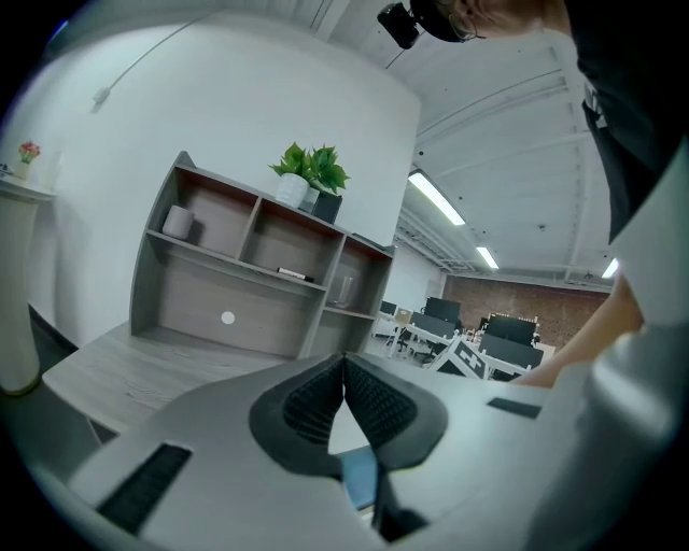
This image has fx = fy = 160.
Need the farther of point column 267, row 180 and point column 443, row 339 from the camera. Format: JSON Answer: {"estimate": "point column 443, row 339"}
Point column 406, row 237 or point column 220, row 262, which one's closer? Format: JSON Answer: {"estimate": "point column 220, row 262"}
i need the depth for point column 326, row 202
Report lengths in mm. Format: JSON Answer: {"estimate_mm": 550}
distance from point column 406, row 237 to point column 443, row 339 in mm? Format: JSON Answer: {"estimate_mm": 2750}
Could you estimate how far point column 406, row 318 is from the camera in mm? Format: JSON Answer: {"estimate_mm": 2796}
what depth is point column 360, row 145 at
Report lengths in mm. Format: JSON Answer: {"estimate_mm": 709}
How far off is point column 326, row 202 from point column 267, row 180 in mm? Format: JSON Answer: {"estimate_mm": 261}
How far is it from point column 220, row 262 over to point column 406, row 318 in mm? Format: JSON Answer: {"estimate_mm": 2932}
